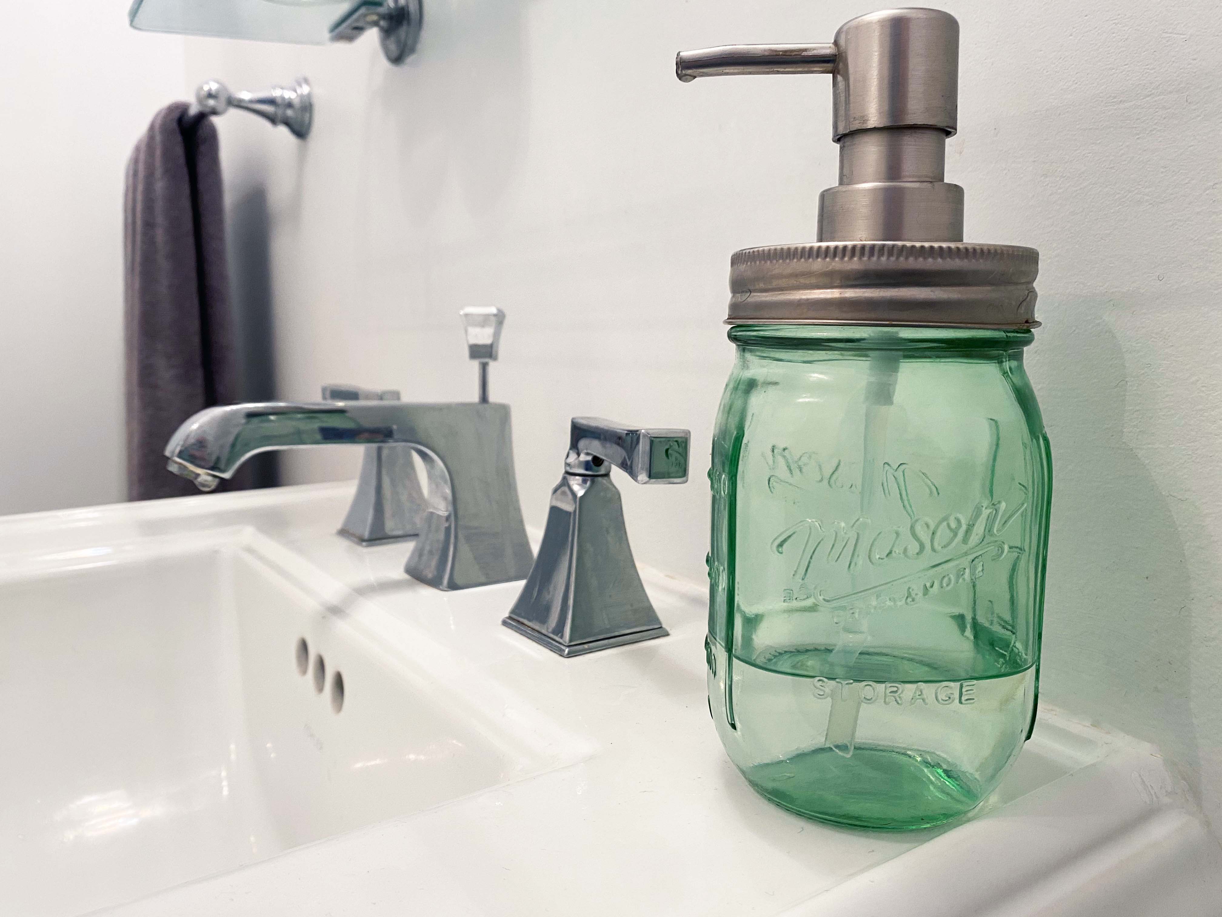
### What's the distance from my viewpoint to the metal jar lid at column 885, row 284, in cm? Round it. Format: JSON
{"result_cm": 28}

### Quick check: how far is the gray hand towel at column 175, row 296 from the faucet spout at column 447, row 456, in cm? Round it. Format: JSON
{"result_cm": 59}

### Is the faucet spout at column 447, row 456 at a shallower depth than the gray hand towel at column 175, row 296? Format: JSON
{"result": true}

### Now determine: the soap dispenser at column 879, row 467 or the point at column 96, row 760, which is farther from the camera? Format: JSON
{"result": "point at column 96, row 760"}

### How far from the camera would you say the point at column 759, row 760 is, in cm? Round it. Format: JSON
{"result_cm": 32}

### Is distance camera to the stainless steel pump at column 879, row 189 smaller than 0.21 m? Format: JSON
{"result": false}

